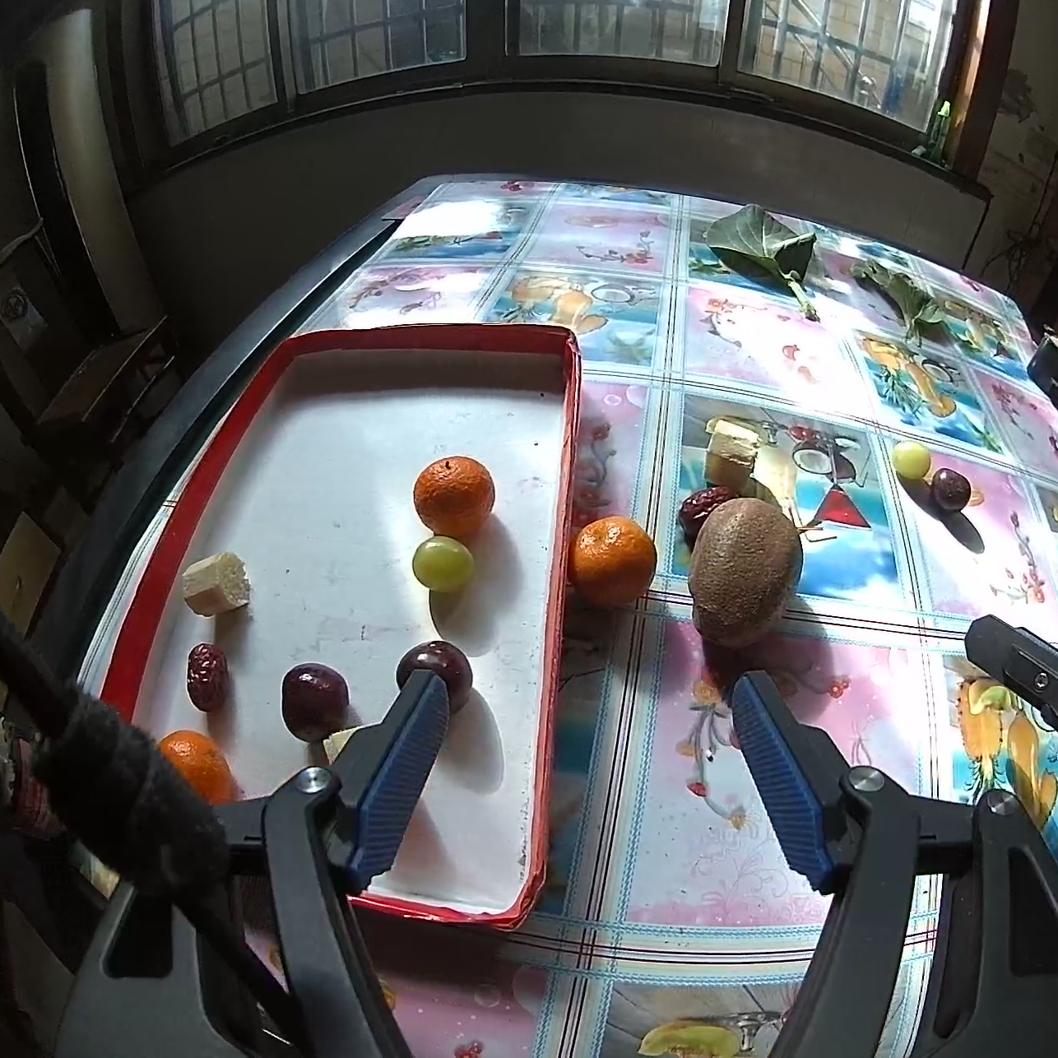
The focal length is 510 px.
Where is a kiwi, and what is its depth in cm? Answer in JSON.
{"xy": [744, 577], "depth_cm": 18.1}
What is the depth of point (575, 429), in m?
0.226
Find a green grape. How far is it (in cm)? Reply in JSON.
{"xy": [442, 562], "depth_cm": 19.3}
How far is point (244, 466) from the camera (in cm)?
24.2
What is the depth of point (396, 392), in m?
0.278
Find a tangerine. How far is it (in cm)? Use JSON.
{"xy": [611, 562], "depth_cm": 18.9}
